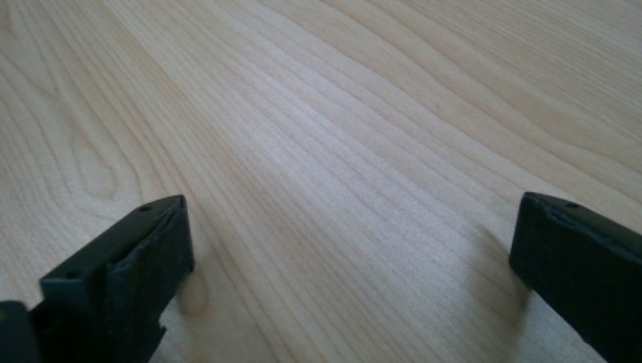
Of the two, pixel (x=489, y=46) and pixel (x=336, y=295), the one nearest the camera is pixel (x=336, y=295).
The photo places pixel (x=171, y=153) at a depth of 4.4 inches.
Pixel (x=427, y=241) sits 3.9 inches from the camera.
